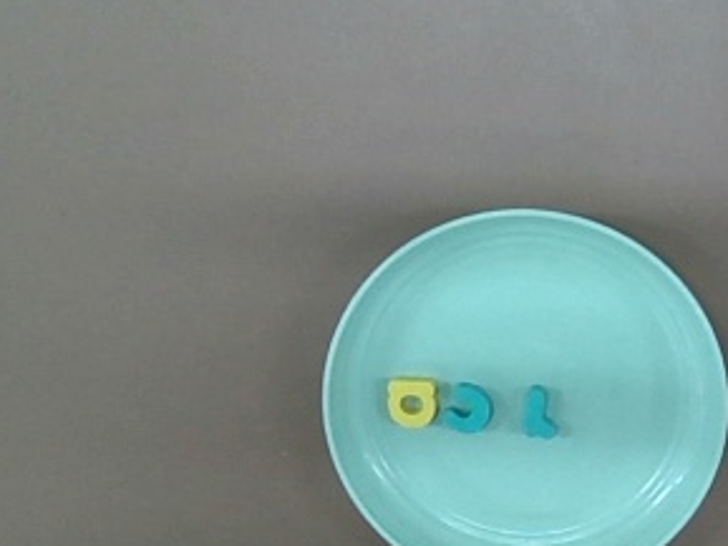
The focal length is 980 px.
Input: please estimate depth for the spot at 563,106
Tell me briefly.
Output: From the lens, the spot at 563,106 is about 0.462 m away.
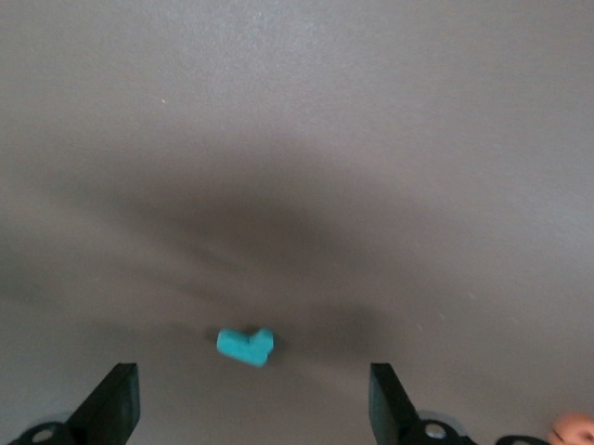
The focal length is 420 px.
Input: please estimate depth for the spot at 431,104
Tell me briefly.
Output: From the lens, the spot at 431,104 is about 0.186 m away.
